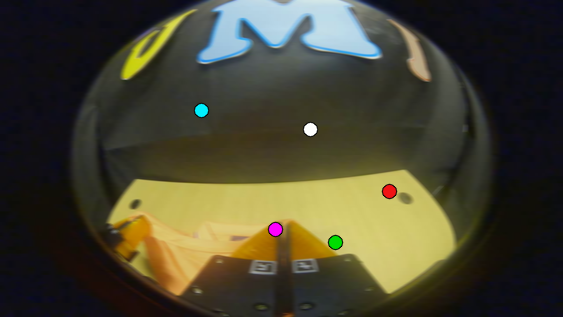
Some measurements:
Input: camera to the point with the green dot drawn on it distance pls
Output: 214 mm
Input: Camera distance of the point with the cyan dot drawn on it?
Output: 233 mm
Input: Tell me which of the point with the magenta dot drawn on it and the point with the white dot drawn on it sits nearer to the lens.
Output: the point with the magenta dot drawn on it
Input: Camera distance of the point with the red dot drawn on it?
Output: 315 mm
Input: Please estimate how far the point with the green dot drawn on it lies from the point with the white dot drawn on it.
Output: 261 mm
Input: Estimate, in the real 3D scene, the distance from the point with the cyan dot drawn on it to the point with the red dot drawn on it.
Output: 529 mm
